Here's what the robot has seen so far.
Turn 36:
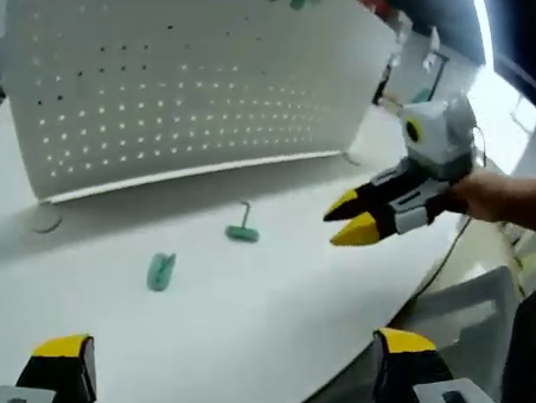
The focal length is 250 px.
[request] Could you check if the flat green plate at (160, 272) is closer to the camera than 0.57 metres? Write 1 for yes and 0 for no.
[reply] 1
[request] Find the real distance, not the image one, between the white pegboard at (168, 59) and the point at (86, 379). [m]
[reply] 0.317 metres
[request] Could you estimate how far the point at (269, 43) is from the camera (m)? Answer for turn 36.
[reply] 0.322 metres
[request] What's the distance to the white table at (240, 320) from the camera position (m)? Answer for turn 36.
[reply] 0.243 metres
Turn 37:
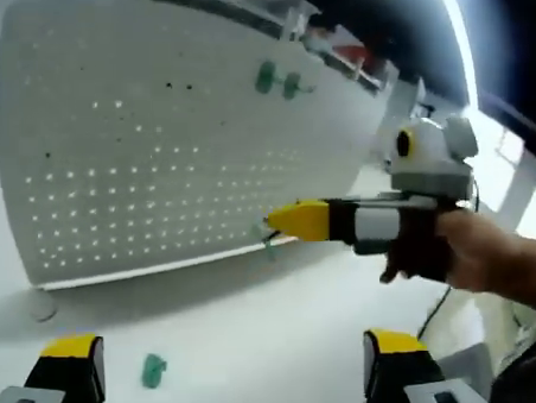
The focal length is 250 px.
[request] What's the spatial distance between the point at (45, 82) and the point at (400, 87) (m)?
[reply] 5.838 metres
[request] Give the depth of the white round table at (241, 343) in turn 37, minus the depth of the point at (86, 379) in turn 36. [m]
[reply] 0.253 metres
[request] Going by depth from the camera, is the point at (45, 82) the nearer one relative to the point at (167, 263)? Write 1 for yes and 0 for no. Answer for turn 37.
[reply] 1
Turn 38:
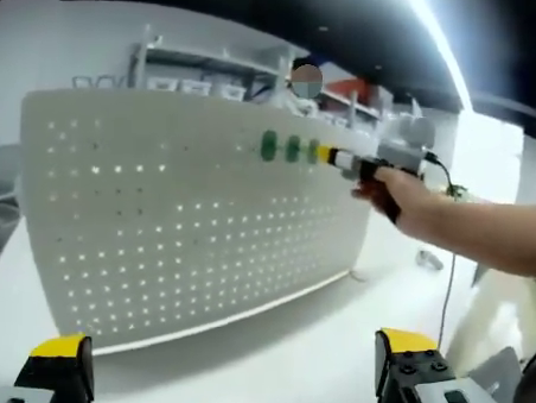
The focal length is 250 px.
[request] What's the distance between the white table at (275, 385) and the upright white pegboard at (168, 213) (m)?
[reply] 0.294 metres
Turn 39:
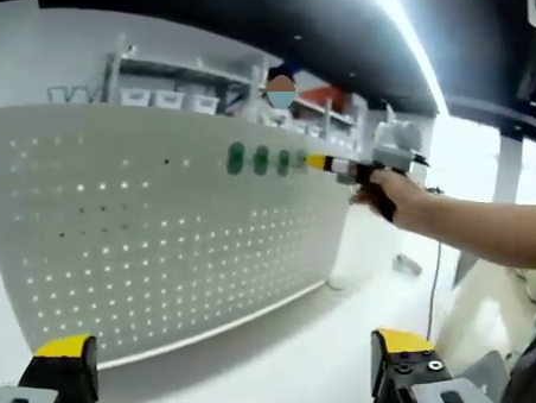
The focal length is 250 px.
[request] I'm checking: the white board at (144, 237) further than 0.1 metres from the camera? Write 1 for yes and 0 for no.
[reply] 1
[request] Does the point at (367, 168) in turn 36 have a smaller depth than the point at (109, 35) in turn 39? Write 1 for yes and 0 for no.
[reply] 1
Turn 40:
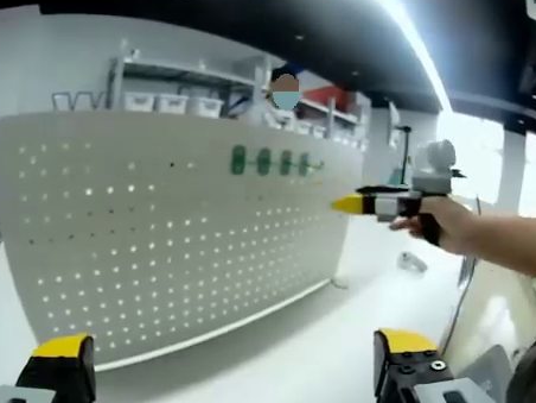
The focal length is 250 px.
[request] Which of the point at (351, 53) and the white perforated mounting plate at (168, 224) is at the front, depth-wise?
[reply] The white perforated mounting plate at (168, 224)
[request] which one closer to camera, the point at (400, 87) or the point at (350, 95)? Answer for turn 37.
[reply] The point at (350, 95)
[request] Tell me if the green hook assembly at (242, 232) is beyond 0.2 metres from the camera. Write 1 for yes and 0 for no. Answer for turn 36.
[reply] 1
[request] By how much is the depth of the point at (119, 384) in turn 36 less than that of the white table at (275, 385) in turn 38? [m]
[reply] 0.154 metres
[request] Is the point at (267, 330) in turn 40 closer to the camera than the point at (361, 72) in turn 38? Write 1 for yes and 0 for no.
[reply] 1
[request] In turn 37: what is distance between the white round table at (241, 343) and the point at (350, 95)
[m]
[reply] 0.470 metres
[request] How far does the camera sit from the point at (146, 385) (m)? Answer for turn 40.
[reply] 0.268 metres
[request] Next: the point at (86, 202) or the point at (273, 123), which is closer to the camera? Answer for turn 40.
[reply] The point at (86, 202)
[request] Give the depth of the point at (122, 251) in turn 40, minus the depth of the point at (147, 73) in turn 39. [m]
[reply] -1.875 metres
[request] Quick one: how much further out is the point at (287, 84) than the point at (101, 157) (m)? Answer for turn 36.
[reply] 0.120 metres
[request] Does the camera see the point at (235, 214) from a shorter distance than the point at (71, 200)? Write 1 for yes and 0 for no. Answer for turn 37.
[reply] 0
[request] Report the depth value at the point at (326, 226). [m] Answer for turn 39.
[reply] 0.601 metres
